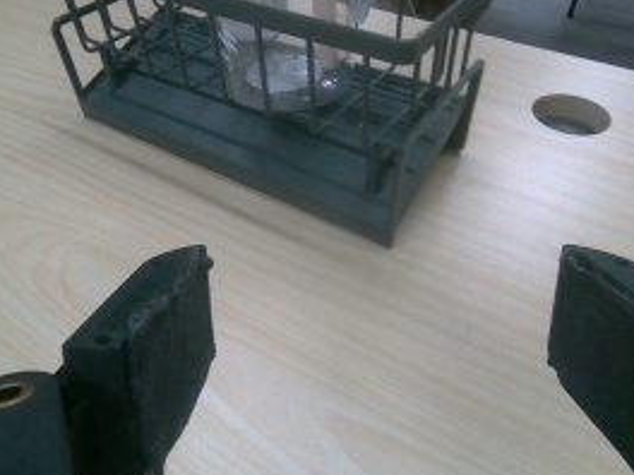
Any basket in view? -> yes
